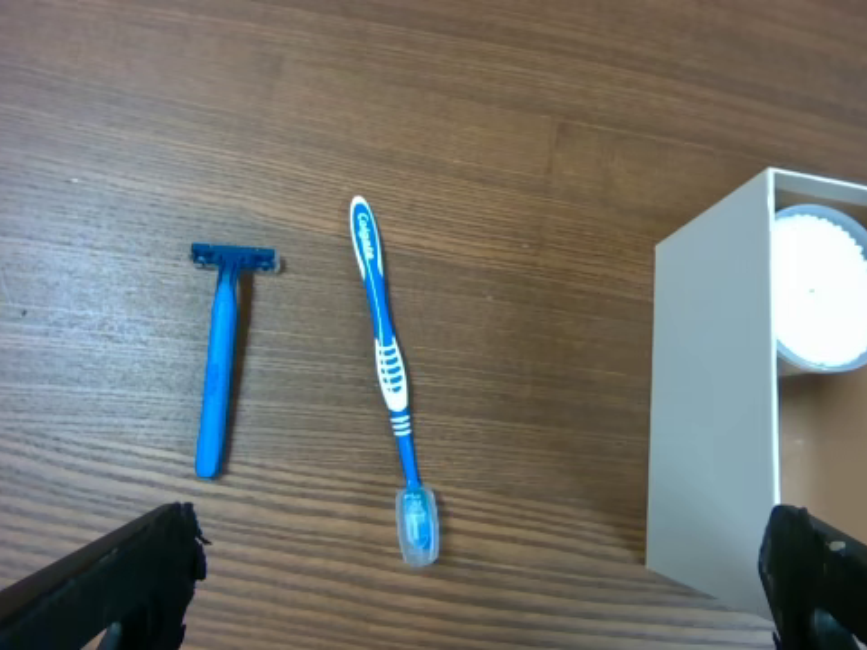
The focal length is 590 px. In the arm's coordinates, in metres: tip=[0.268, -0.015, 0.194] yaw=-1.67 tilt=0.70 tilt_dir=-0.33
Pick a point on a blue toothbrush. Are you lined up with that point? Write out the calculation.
Blue toothbrush: at (416, 504)
Spot straight below the gripper: (402, 484)
Error right in the image ~ 0.006 m
Error up in the image ~ -0.009 m
Image right, in the arm's axes = (cos(yaw), sin(yaw)) = (cos(-1.67), sin(-1.67)) = (-0.099, -0.995)
Image up, in the arm's axes = (-sin(yaw), cos(yaw)) = (0.995, -0.099)
Move = error right * image right + error up * image up = 0.006 * (-0.099, -0.995) + (-0.009) * (0.995, -0.099) = (-0.010, -0.005) m
Target = tip + move = (0.268, -0.015) + (-0.010, -0.005) = (0.258, -0.020) m
Length of the move = sqrt((-0.010)**2 + (-0.005)**2) = 0.011 m
Lined up (within 0.02 m)? 0.011 < 0.02, so yes
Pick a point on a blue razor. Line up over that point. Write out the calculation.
Blue razor: at (239, 260)
Spot straight below the gripper: (402, 484)
Error right in the image ~ -0.084 m
Error up in the image ~ 0.106 m
Image right, in the arm's axes = (cos(yaw), sin(yaw)) = (cos(-1.67), sin(-1.67)) = (-0.099, -0.995)
Image up, in the arm's axes = (-sin(yaw), cos(yaw)) = (0.995, -0.099)
Move = error right * image right + error up * image up = -0.084 * (-0.099, -0.995) + 0.106 * (0.995, -0.099) = (0.114, 0.073) m
Target = tip + move = (0.268, -0.015) + (0.114, 0.073) = (0.382, 0.058) m
Length of the move = sqrt(0.114**2 + 0.073**2) = 0.135 m
Lined up to begin with (within 0.02 m)? 0.135 >= 0.02, so no
